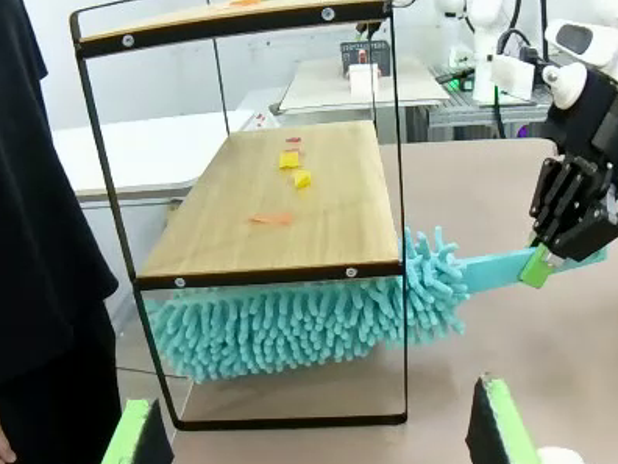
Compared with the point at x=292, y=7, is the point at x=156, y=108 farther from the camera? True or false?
true
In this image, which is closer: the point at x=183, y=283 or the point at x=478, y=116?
the point at x=183, y=283
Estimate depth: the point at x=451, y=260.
0.427 m
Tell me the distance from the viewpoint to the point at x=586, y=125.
0.369 m
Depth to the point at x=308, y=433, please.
0.461 m
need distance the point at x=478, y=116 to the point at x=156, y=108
1.831 m
